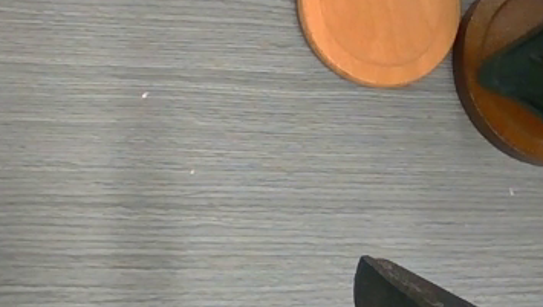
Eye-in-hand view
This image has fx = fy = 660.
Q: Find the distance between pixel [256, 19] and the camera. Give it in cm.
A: I'd say 35.3 centimeters.
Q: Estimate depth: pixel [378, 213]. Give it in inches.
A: I'd estimate 14.0 inches.
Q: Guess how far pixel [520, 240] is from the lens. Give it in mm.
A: The depth is 375 millimeters.
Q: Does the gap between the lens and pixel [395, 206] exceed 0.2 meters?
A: Yep.
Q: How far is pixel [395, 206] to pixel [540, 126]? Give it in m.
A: I get 0.088 meters.
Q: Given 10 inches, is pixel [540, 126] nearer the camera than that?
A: Nope.
